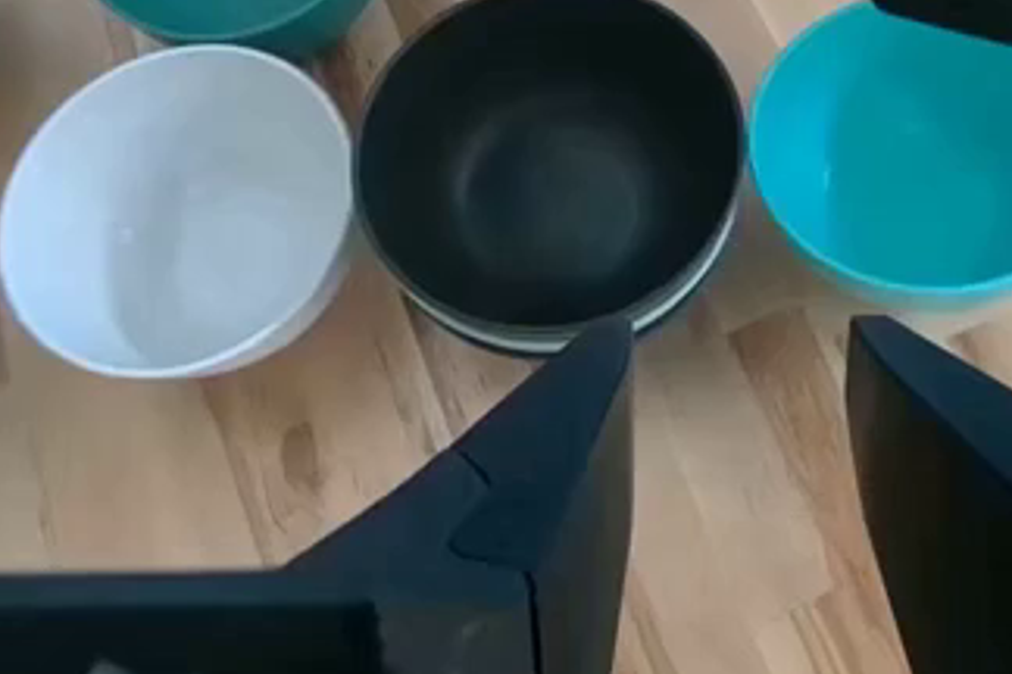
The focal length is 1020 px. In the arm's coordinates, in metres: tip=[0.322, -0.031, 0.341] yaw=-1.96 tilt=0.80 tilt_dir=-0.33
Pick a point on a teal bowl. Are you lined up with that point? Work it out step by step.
Teal bowl: at (932, 135)
Spot straight below the gripper: (729, 590)
Offset right in the picture ≈ 0.096 m
Offset up in the picture ≈ 0.191 m
Picture right, in the arm's axes = (cos(yaw), sin(yaw)) = (cos(-1.96), sin(-1.96)) = (-0.379, -0.925)
Picture up, in the arm's axes = (-sin(yaw), cos(yaw)) = (0.925, -0.379)
Move = offset right × picture right + offset up × picture up = 0.096 × (-0.379, -0.925) + 0.191 × (0.925, -0.379) = (0.140, -0.161) m
New position = tip + move = (0.322, -0.031) + (0.140, -0.161) = (0.462, -0.192) m
Distance to move = √(0.140² + (-0.161)²) = 0.213 m
Lined up (within 0.02 m)? 0.213 ≥ 0.02, so no
